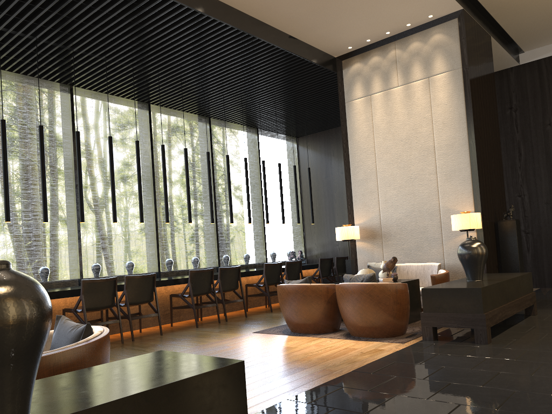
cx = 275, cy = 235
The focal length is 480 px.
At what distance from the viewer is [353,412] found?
9.10ft

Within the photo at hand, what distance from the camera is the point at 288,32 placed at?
22.9 feet

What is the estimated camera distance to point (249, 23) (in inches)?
251

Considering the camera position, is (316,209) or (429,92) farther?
(316,209)

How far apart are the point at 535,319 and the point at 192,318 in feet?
16.2

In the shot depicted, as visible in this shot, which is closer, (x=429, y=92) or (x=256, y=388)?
(x=256, y=388)

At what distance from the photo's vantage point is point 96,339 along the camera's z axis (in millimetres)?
2519

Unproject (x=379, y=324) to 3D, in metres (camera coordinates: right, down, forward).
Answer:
(1.07, 0.93, 4.94)

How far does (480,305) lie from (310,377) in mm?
1825

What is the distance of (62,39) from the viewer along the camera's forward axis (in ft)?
20.5

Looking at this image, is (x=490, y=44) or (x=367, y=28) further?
(x=490, y=44)

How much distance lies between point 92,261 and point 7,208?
225cm

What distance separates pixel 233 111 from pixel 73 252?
4236 mm

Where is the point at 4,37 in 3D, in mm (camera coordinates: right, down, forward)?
(-3699, -2696, 6504)

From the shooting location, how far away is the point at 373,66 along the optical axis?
756 centimetres

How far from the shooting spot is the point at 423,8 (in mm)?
6549

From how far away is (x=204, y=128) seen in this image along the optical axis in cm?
1002

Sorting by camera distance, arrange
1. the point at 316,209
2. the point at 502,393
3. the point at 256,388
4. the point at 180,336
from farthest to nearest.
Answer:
the point at 316,209, the point at 180,336, the point at 256,388, the point at 502,393

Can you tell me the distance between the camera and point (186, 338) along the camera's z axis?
5.89m

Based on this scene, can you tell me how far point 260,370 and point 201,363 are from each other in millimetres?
2085

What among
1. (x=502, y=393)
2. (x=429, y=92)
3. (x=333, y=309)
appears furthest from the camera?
(x=429, y=92)

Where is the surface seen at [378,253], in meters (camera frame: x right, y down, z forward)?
(1.62, 0.29, 7.57)

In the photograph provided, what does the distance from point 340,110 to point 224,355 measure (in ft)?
16.0
